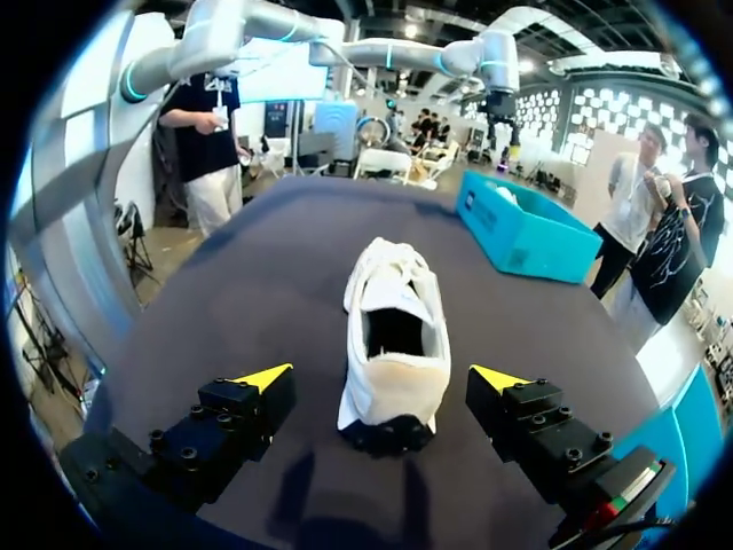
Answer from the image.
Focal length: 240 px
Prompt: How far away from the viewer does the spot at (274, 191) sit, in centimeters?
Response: About 70.2 cm

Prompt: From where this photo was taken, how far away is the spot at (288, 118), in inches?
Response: About 144.2 in

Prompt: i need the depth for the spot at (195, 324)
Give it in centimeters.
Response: About 25.7 cm

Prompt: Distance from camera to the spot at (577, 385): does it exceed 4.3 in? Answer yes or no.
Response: Yes

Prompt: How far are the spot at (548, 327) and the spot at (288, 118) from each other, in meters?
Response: About 5.131 m

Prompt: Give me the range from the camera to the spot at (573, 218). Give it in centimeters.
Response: About 51.5 cm

